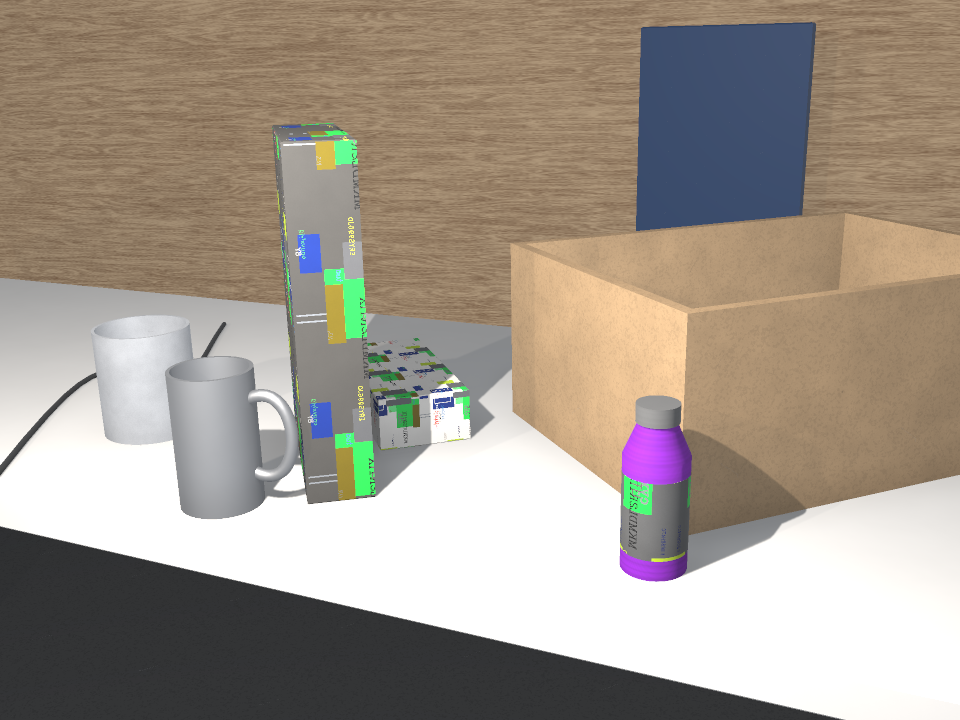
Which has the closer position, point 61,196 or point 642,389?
point 642,389

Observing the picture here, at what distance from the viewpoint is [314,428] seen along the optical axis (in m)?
0.798

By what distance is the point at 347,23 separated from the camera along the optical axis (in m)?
3.805

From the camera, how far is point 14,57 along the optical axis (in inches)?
164.71

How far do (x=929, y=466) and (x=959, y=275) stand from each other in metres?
0.157

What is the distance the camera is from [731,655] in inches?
23.86

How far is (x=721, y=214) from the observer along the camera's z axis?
301.6 cm

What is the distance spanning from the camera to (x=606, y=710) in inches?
68.43

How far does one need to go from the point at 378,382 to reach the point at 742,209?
2256 millimetres

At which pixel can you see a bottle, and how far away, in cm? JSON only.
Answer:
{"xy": [655, 493], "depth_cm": 66.8}

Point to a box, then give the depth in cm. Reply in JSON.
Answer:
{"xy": [414, 396], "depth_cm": 91.7}

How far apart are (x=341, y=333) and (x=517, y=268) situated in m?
0.235

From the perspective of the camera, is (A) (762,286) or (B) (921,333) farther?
(A) (762,286)

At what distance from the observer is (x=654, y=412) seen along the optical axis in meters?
0.661

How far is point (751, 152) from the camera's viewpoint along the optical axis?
2.932 meters

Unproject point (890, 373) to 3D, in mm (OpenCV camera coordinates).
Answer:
(317, 10, 785)

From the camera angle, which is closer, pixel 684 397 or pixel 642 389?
pixel 684 397

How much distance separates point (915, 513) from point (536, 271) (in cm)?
37.2

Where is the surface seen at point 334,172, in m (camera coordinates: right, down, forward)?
(-0.107, -0.138, 0.746)
